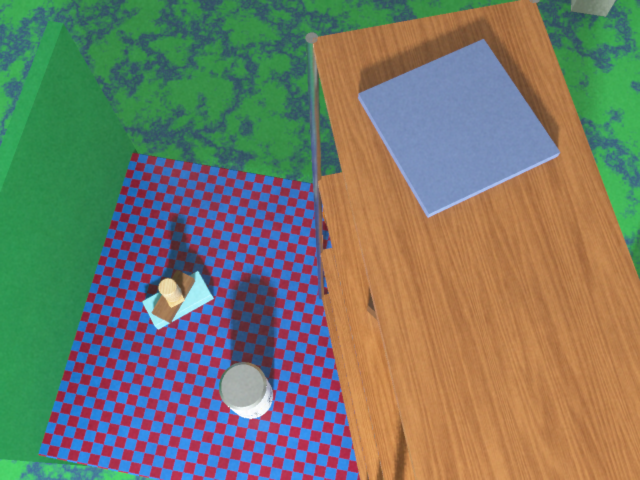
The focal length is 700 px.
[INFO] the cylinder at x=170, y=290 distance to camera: 1025 millimeters
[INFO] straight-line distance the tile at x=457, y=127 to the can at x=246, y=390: 609 millimeters
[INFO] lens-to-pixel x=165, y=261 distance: 1141 millimeters
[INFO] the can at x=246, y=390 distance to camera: 950 millimeters
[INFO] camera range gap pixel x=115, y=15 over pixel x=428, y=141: 1971 millimeters
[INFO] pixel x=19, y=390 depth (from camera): 946 millimeters
